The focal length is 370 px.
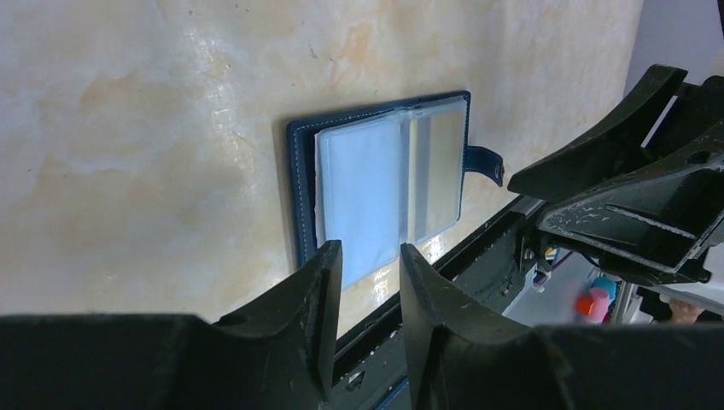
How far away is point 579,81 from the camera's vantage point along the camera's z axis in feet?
1.411

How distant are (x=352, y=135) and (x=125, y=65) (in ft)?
0.331

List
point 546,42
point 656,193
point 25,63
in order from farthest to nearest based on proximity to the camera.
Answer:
point 546,42 > point 656,193 > point 25,63

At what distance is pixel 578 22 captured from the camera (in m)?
0.383

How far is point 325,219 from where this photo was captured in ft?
0.634

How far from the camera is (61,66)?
11.4 cm

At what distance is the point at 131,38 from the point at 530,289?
52.0 cm

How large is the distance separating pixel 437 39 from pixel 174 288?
205mm

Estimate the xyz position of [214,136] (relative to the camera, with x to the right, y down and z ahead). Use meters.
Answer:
(-0.064, -0.029, 0.153)

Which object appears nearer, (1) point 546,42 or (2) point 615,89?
(1) point 546,42

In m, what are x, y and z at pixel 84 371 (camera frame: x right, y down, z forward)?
(-0.024, 0.014, 0.031)

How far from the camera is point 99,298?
0.457 feet

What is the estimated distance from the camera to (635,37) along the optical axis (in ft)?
1.902

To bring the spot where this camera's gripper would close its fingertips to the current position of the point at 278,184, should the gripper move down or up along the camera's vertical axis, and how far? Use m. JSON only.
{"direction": "up", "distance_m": 0.029}

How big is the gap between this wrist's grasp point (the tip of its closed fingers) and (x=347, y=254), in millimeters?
65

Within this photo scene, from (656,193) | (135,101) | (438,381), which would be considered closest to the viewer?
(438,381)

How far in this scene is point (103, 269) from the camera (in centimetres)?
13.8

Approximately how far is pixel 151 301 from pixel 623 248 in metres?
0.246

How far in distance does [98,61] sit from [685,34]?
733 mm

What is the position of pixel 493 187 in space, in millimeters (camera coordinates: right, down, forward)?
(119, -17, 349)

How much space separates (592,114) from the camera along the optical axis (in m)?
0.498

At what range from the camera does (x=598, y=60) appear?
0.456 metres

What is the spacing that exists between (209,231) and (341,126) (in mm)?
80

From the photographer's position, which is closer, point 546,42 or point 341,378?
point 341,378

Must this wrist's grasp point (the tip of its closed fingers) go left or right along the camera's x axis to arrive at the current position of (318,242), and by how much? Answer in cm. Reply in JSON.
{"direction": "left", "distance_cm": 2.6}

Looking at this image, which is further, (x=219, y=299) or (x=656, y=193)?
(x=656, y=193)

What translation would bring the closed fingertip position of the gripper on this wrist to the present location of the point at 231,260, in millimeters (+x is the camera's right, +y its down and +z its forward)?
(-65, 7, 26)
